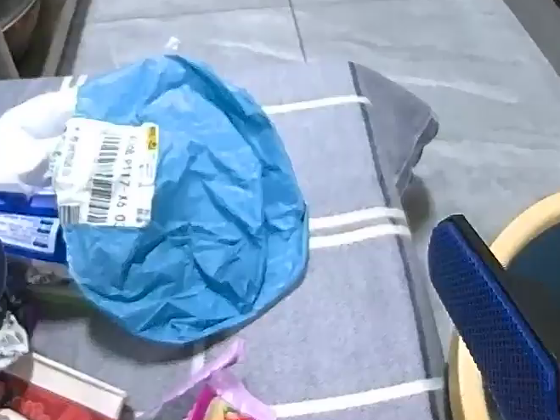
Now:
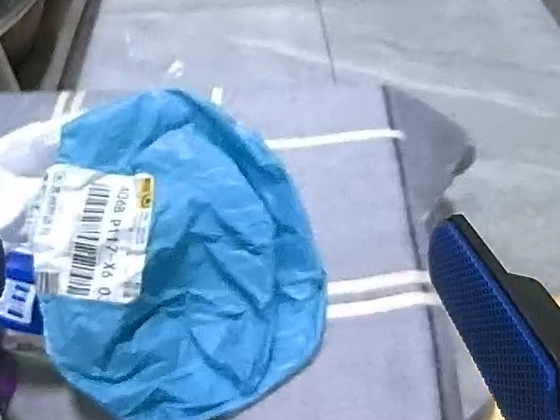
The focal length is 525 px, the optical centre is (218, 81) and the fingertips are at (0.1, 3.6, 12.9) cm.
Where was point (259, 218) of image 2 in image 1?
[248, 159]
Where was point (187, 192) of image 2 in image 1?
[186, 138]
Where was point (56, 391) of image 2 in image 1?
[73, 324]
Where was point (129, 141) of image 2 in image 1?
[136, 98]
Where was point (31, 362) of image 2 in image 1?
[50, 298]
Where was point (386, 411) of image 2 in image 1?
[368, 325]
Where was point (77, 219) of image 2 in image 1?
[94, 161]
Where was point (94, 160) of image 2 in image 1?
[107, 114]
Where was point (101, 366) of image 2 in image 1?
[118, 285]
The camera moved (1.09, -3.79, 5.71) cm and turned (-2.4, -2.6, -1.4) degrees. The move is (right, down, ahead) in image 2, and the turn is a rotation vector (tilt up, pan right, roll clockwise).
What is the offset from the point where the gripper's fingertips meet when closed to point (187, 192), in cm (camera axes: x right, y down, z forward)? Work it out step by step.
Same point in image 1: (186, 138)
Lens distortion: small
Corrected for the turn = (186, 138) rotated by (2.4, 2.6, 1.4) degrees = (209, 115)
Shift in y = 115 - 192 = -77 px
Pixels from centre = 115 - 81 = 34 px
Depth = (focal length × move down - pixels from centre × move ahead) / shift = (525 × (-3.79) - 34 × 5.71) / (-77) = (-1989.75 - 194.14) / (-77) = -2183.89 / (-77) = 28.4 cm
Right of the camera = (x - centre x) × depth / focal length = (187 - 218) × 28.4 / 525 = -1.7 cm
Down from the camera = (y - centre y) × depth / focal length = (192 - 81) × 28.4 / 525 = 6.0 cm
Offset = (right, down, depth) - fingertips = (-1.7, 6.0, 28.4) - (0.1, 3.6, 12.9) = (-1.8, 2.4, 15.5) cm
Between the fingers? no
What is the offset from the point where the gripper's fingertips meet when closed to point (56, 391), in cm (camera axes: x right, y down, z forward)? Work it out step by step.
Same point in image 1: (73, 324)
Lens distortion: too large to triangulate
Depth ≈ 25.2 cm
Right of the camera ≈ -9.3 cm
Down from the camera ≈ 17.7 cm
Offset = (right, down, depth) - fingertips = (-9.3, 17.7, 25.2) - (0.1, 3.6, 12.9) = (-9.4, 14.1, 12.3) cm
Between the fingers? no
